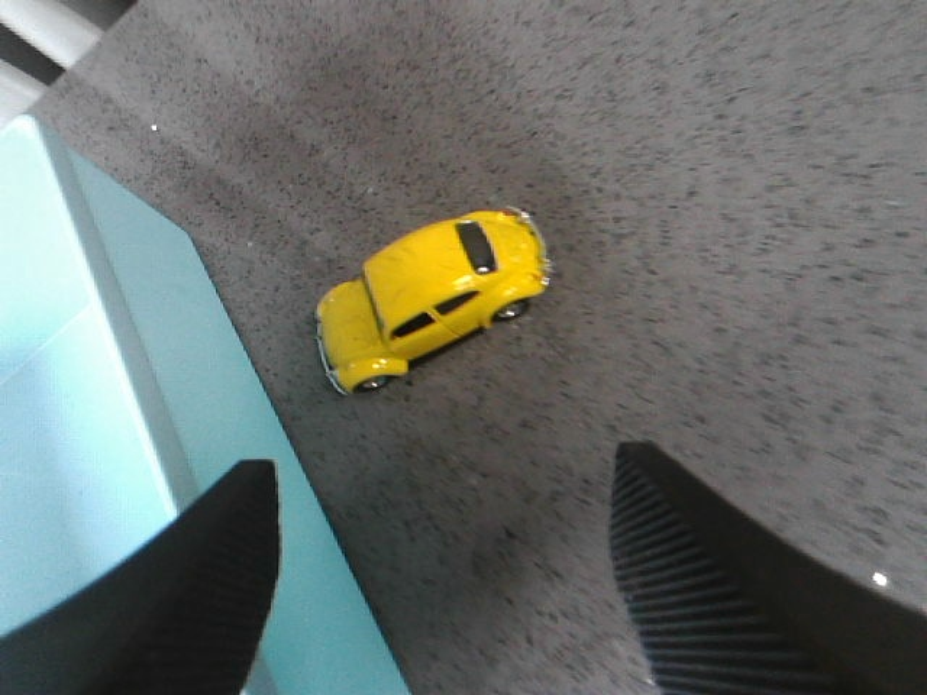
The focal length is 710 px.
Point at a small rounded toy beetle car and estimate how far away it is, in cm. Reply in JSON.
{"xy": [461, 274], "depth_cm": 28.0}
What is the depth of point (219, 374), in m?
0.30
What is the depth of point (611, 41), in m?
0.33
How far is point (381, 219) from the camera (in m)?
0.35
